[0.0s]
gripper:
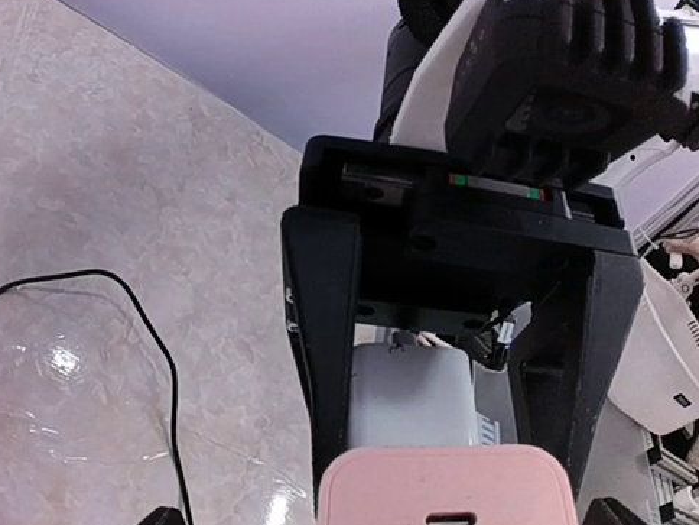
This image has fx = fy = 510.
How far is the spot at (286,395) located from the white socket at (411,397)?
28.3 cm.
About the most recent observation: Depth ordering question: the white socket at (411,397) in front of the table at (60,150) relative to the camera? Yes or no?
Yes.
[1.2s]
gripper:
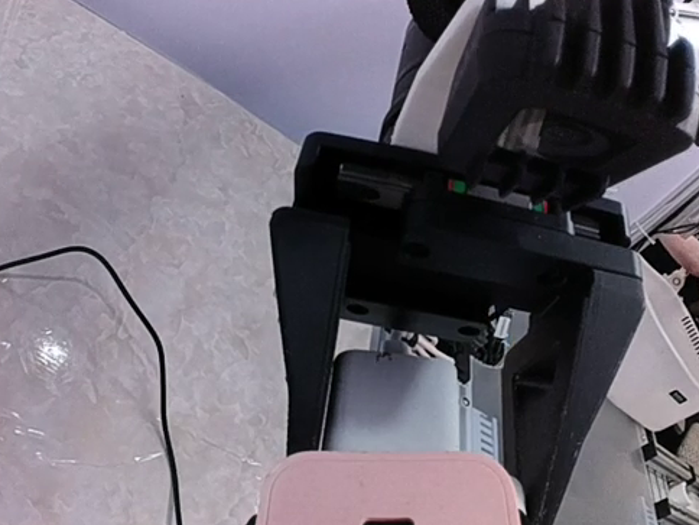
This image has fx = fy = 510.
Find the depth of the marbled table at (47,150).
39.4 cm.
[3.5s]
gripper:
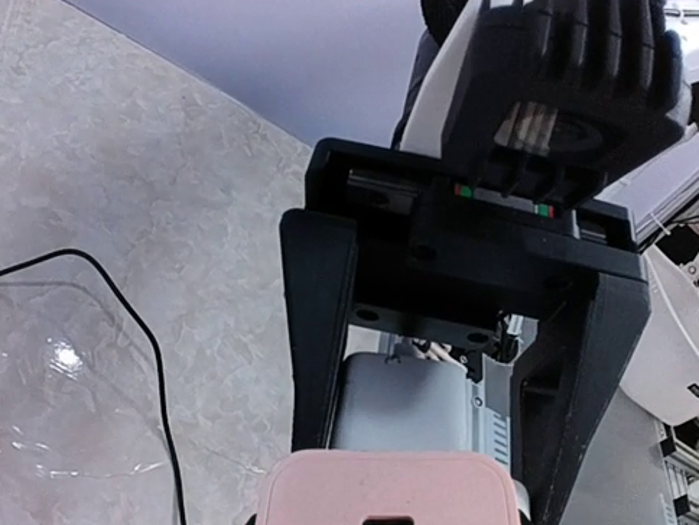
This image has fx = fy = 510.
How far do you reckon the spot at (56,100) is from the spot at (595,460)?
74.7 cm.
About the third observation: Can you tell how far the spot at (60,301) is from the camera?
32.6 cm.
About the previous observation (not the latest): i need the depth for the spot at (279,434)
37.1 cm.
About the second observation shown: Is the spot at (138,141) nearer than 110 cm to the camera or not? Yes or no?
Yes.
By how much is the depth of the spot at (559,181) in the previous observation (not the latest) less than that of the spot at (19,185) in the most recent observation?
26.8 cm.
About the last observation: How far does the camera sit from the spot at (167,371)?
34.6 cm.
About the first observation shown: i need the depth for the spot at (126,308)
37.4 cm.
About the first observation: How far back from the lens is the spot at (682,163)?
64.5 cm.
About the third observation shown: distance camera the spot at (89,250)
36.7 cm.
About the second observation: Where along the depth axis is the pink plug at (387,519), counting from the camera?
7.4 cm.
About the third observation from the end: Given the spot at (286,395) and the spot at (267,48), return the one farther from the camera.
The spot at (267,48).
